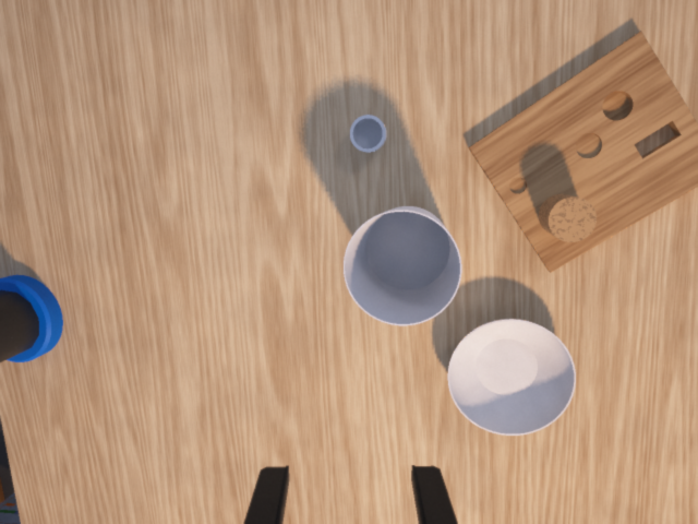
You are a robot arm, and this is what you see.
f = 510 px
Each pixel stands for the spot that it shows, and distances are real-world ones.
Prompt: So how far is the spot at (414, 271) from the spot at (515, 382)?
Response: 137 mm

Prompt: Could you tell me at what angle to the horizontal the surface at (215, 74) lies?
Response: 0°

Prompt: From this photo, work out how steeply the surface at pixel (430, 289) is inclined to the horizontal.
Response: 86°

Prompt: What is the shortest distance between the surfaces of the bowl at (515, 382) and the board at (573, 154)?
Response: 45 mm

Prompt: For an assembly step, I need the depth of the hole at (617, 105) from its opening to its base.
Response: 8 mm

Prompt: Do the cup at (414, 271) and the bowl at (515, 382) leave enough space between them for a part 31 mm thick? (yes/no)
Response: yes

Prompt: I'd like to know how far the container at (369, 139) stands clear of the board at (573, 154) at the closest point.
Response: 70 mm

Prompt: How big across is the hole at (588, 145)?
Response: 20 mm

